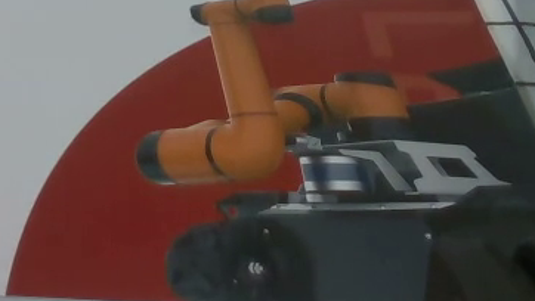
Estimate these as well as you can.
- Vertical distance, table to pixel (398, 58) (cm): 0.0
